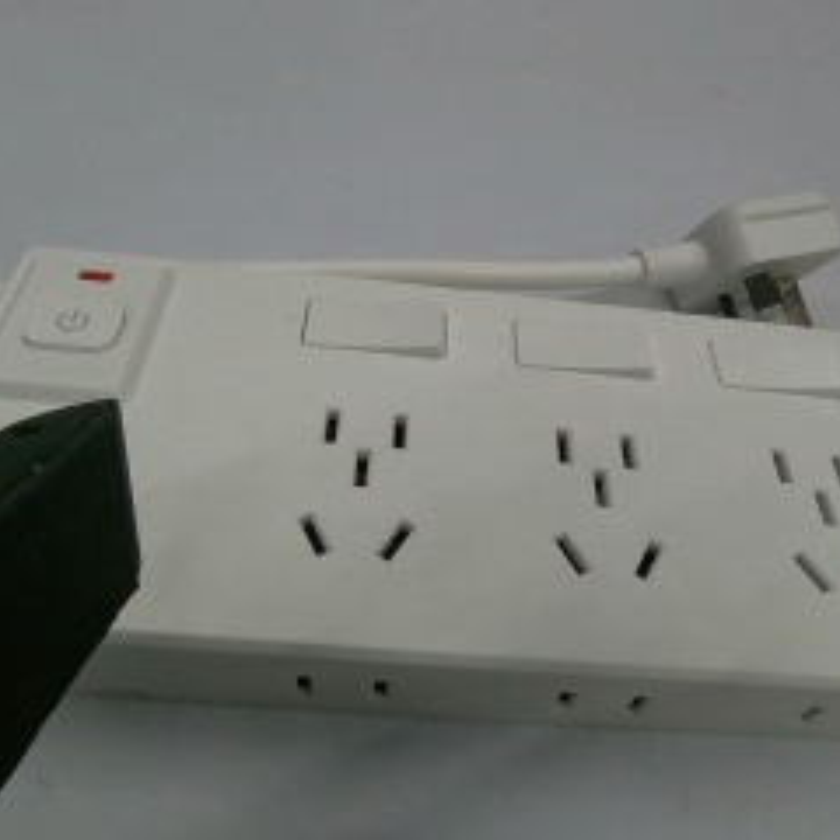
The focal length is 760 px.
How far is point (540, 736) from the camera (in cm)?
13.9
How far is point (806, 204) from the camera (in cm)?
19.3
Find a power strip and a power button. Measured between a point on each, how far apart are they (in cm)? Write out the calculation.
Power strip: pixel (505, 502), depth ≈ 13.9 cm
Power button: pixel (78, 323), depth ≈ 14.8 cm
Offset across the image ≈ 9.0 cm
Depth offset = 14.8 - 13.9 = 0.9 cm
Total distance = sqrt(offset across the image^2 + depth offset^2) = sqrt(9.0^2 + 0.9^2) = 9.0 cm
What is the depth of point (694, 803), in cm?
13.6
